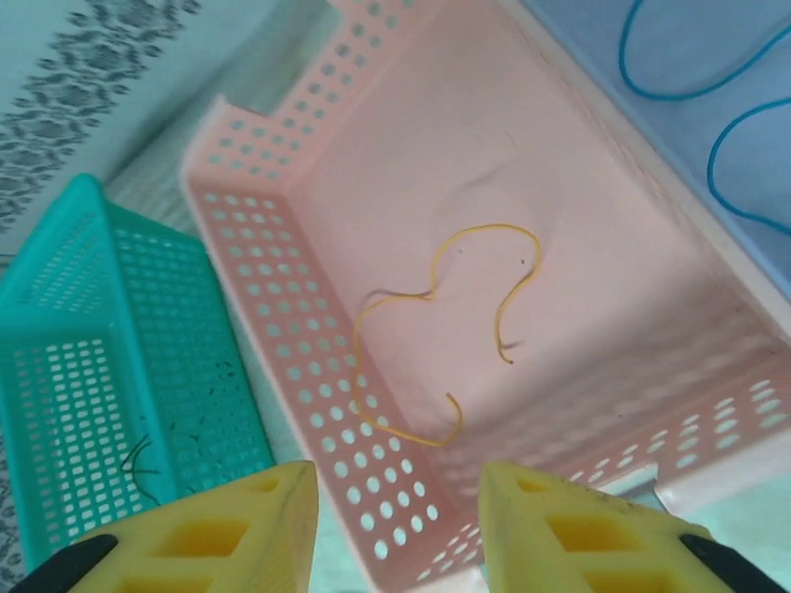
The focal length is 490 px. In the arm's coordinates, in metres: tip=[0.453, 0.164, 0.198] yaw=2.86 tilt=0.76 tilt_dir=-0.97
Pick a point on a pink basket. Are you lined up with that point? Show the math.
Pink basket: at (435, 122)
Where the gripper would land, going straight down: (613, 372)
Offset right in the image: about -0.100 m
Offset up in the image: about 0.146 m
Image right, in the arm's axes = (cos(yaw), sin(yaw)) = (cos(2.86), sin(2.86)) = (-0.961, 0.278)
Image up, in the arm's axes = (-sin(yaw), cos(yaw)) = (-0.278, -0.961)
Move = offset right * image right + offset up * image up = -0.100 * (-0.961, 0.278) + 0.146 * (-0.278, -0.961) = (0.056, -0.168) m
New position = tip + move = (0.453, 0.164) + (0.056, -0.168) = (0.509, -0.004) m
Length of the move = sqrt(0.056^2 + (-0.168)^2) = 0.177 m
Lined up (within 0.02 m)? 0.177 >= 0.02, so no
